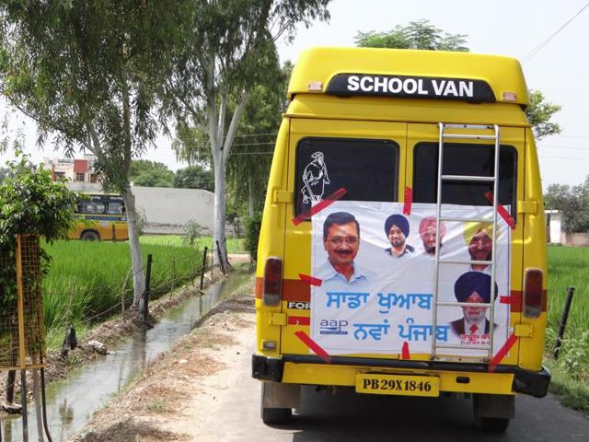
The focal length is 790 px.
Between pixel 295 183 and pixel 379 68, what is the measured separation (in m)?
1.19

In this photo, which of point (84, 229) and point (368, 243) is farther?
point (84, 229)

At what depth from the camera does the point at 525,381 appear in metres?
6.21

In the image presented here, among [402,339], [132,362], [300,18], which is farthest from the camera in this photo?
[300,18]

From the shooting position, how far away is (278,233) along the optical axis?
251 inches

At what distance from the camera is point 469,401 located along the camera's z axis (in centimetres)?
885

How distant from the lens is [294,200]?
643 centimetres

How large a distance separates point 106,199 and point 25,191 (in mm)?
39929

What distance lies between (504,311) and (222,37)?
2283cm

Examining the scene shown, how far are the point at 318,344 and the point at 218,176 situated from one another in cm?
2572

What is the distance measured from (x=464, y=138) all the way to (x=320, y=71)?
1.30 m

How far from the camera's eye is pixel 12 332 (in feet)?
20.9

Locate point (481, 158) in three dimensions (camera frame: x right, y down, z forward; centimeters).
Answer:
(153, -51, 647)

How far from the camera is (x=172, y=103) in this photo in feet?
63.4

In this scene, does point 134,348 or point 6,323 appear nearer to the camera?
point 6,323

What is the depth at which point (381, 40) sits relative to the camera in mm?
26016

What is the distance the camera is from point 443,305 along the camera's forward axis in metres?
6.25

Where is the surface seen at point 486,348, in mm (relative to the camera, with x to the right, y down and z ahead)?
(1517, 1007, 6242)

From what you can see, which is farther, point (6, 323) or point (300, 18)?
point (300, 18)

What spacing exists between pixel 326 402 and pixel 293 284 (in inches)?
105

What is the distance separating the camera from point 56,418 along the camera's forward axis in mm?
8750

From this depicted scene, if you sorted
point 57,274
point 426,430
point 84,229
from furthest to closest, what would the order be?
point 84,229
point 57,274
point 426,430

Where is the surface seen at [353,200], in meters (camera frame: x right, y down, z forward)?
(0.48, -0.17, 6.43)
